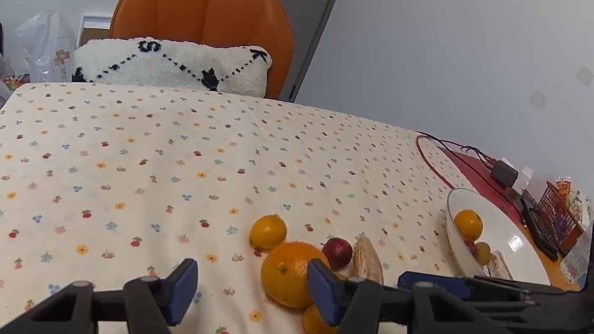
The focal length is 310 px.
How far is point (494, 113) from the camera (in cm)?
79.8
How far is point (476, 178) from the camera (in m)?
0.516
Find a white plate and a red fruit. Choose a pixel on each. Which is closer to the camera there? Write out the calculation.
White plate: pixel (501, 233), depth ≈ 33.2 cm
Red fruit: pixel (338, 251), depth ≈ 21.7 cm
Compare the depths: 21.7 < 33.2
Closer: red fruit
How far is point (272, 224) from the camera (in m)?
0.218
